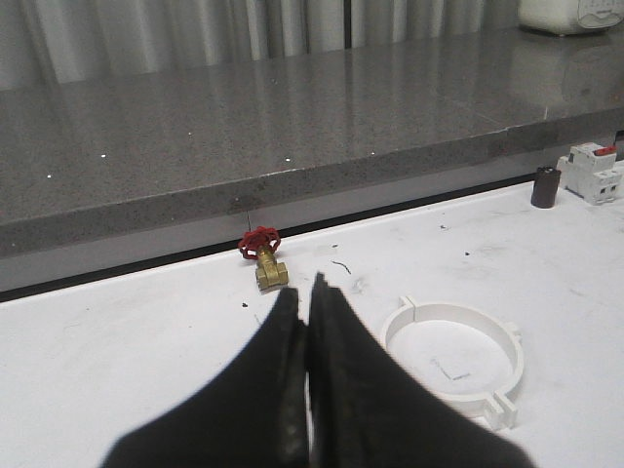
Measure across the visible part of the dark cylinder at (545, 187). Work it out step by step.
True size ≈ 5.7 cm
Edges: (542, 208), (549, 167)
Size in pixels = √((549 - 542)² + (208 - 167)²) = 42 px
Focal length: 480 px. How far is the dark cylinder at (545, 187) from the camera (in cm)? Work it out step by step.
Distance from the camera = focal length × true size / size in pixels = 480 × 5.7 / 42 = 65.1 cm
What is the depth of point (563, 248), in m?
0.58
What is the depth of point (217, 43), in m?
1.09
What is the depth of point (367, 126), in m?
0.71
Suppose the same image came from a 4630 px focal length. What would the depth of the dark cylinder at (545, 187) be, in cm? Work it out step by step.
Distance from the camera = focal length × true size / size in pixels = 4630 × 5.7 / 42 = 628.4 cm
